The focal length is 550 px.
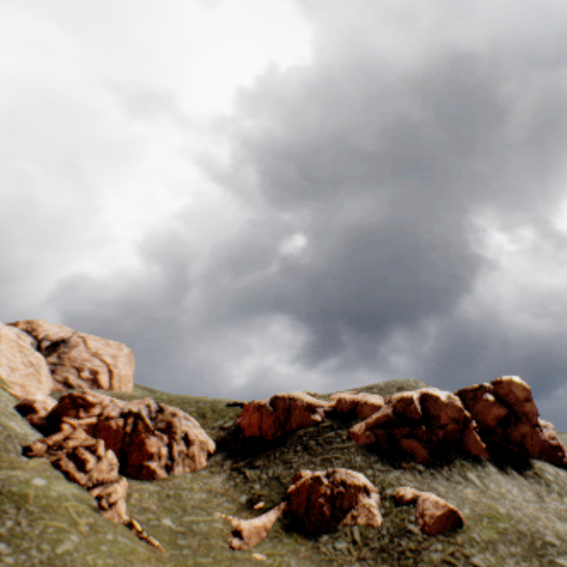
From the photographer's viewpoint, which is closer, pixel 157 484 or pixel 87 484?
pixel 87 484

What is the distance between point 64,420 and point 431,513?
92.2 feet

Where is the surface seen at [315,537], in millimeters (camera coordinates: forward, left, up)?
(37990, -2605, -15731)

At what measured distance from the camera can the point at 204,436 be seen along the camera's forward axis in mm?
51513

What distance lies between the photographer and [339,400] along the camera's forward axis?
2087 inches

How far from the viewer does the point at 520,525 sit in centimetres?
3715

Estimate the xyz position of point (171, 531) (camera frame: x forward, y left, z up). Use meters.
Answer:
(38.40, 6.12, -14.77)

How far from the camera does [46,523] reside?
33664mm

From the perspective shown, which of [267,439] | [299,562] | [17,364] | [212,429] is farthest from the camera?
[17,364]

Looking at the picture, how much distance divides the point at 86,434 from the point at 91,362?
40.0 meters

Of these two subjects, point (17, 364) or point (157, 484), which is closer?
point (157, 484)

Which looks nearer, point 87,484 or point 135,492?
point 87,484

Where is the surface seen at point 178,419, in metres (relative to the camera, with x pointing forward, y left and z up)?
(49.96, 7.82, -10.69)

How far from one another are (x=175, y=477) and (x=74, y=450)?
900cm

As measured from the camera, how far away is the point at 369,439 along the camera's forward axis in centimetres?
4665

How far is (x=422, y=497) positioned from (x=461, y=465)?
25.3 feet

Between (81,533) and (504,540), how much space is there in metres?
24.5

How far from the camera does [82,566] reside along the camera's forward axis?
31.7m

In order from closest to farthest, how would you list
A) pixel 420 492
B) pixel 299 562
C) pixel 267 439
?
pixel 299 562
pixel 420 492
pixel 267 439

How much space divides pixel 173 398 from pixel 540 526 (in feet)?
146

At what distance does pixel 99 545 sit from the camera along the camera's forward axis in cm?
3351

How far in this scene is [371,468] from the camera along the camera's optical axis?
43516mm

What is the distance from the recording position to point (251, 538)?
3811 cm
